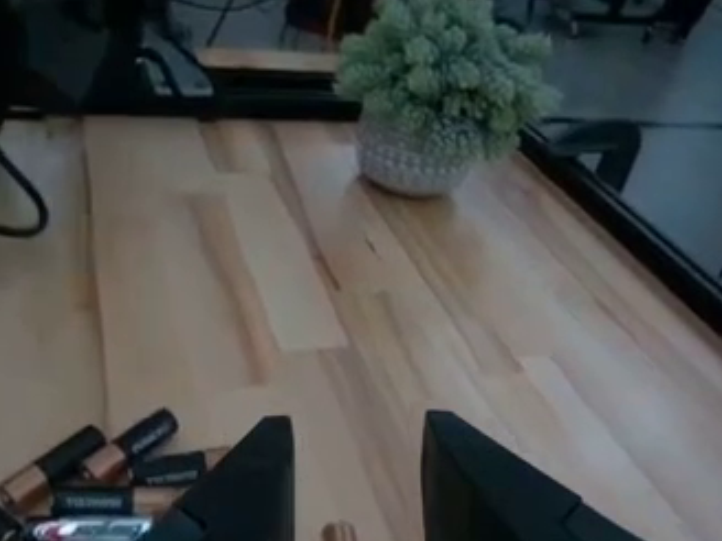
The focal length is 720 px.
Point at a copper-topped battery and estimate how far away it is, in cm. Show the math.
Location: (159, 427)
Endpoints: (88, 478), (174, 416)
Apparent size = sqrt((174 - 88)^2 + (478 - 416)^2) = 106 px
Real size ≈ 4.7 cm
Distance from the camera = focal length * real size / apparent size = 720 * 4.7 / 106 = 31.9 cm
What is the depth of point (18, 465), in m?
0.308
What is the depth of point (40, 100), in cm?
42.6
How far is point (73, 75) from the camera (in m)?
0.424
